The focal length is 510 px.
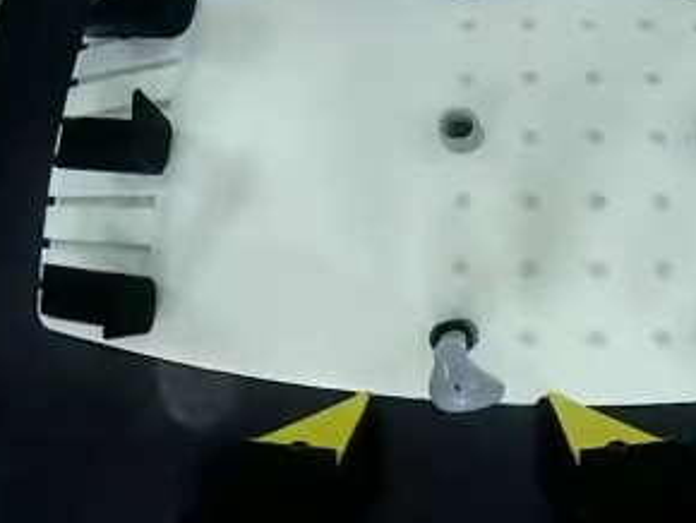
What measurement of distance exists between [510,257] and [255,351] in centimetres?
9.0

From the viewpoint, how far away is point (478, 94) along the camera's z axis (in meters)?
0.148

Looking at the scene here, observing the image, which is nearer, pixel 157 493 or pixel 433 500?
pixel 433 500

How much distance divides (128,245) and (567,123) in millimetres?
170

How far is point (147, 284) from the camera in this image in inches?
7.18

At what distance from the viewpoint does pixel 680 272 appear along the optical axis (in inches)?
4.80

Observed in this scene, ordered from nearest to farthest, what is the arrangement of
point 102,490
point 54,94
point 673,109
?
point 673,109 < point 102,490 < point 54,94

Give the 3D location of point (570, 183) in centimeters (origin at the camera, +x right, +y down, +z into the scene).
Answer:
(6.4, -2.2, 13.6)

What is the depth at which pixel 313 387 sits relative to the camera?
168mm

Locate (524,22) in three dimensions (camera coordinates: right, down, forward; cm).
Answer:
(5.4, -7.7, 14.4)

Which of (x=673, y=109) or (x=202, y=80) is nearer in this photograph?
(x=673, y=109)

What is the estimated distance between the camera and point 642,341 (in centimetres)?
12.5

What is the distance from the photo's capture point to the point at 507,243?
0.141m

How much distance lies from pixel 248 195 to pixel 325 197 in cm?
3.0

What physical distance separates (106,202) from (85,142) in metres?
0.031

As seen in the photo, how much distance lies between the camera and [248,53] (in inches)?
7.14

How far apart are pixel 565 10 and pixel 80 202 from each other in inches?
8.38

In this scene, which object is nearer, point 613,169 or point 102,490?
point 613,169

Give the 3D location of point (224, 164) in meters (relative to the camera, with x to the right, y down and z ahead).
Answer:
(-0.046, -0.034, 0.180)

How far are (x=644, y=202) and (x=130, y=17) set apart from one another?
0.204 m

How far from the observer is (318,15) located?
0.172 metres

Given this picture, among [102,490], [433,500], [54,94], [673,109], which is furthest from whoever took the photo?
[54,94]

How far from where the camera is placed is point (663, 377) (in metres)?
0.122
